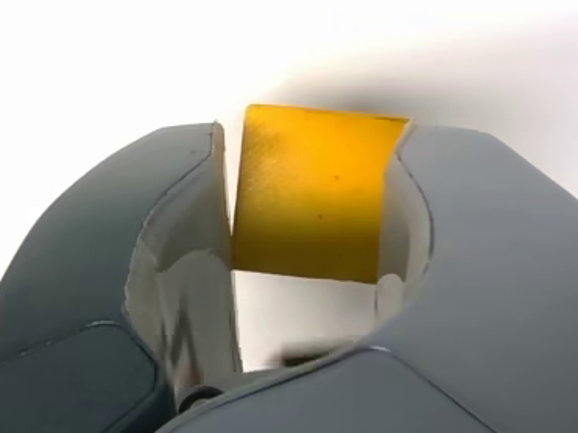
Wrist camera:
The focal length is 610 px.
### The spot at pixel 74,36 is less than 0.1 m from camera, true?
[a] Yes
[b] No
b

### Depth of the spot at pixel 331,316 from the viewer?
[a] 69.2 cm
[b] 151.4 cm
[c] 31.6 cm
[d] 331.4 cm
c

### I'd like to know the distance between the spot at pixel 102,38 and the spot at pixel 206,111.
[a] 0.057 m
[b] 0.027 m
a

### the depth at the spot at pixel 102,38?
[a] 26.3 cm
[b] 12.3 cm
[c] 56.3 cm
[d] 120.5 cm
a

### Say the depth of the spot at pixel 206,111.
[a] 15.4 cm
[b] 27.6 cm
b

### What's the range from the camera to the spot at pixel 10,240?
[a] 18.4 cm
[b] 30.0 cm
b

